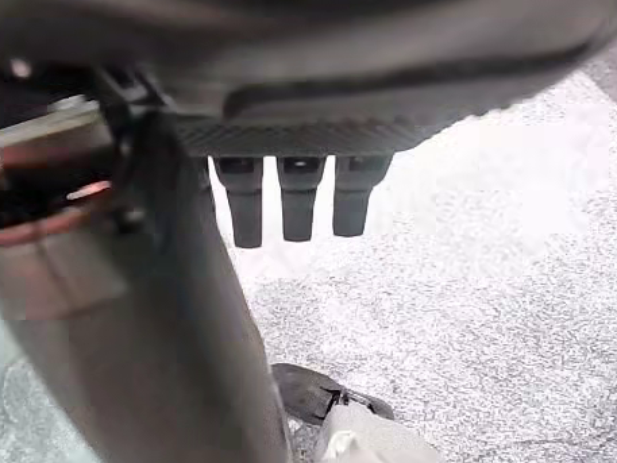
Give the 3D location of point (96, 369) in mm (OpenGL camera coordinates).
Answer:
(-34, -22, -61)

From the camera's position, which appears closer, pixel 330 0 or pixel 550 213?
pixel 330 0

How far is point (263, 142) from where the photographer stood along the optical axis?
0.08 metres

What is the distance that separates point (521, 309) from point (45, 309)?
2.561ft

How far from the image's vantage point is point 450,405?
0.65 meters

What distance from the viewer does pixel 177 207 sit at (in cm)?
6.2

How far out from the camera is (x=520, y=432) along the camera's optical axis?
0.64 metres

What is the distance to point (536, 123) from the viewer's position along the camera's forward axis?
0.90 meters

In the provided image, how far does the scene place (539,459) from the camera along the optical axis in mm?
630

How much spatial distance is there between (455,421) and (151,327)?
68.6 centimetres

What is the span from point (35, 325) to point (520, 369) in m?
0.76

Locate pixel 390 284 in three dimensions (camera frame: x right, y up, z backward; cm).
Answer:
(14.2, -9.3, -72.8)

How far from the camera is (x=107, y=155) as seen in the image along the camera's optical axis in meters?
0.06

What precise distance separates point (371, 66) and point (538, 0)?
0.060 feet

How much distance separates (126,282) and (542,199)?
2.909ft

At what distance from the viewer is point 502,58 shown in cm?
5.5

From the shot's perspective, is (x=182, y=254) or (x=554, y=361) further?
(x=554, y=361)

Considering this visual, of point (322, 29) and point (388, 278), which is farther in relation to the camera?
point (388, 278)

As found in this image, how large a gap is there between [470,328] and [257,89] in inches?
28.48

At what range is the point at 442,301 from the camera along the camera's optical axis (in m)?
0.72

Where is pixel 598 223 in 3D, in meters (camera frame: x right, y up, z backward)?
(0.514, 0.011, -0.797)
